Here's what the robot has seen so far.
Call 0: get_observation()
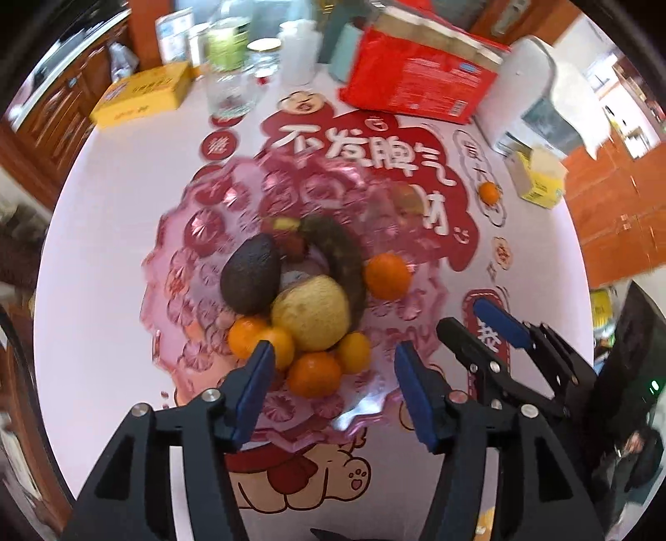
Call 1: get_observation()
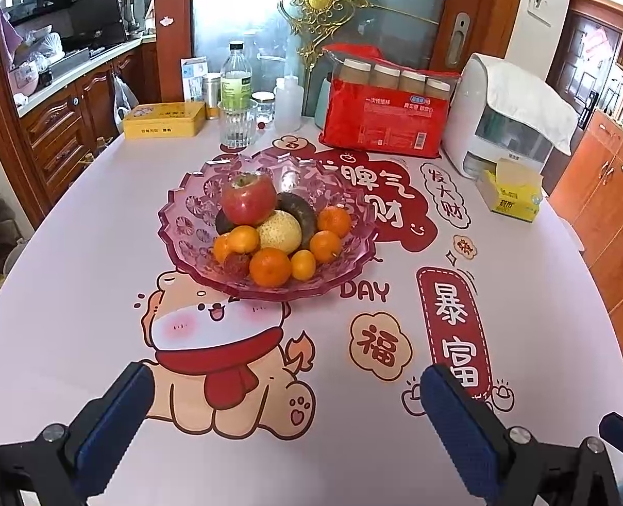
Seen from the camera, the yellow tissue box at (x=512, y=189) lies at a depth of 58.7cm.
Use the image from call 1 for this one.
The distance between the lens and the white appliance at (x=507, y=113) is 51.4cm.
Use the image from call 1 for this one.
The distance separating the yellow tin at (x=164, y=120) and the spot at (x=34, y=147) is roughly 95.6cm.
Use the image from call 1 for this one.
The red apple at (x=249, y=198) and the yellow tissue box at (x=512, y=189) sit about 57.5cm from each other.
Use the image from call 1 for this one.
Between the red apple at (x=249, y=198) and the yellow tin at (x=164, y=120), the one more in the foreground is the red apple.
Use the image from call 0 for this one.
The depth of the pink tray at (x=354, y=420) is 19.2cm.
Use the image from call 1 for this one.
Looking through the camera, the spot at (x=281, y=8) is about 58.7cm away.
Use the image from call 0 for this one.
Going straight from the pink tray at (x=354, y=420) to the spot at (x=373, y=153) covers 34.4cm.
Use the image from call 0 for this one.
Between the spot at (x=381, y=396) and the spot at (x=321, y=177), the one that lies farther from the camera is the spot at (x=321, y=177).
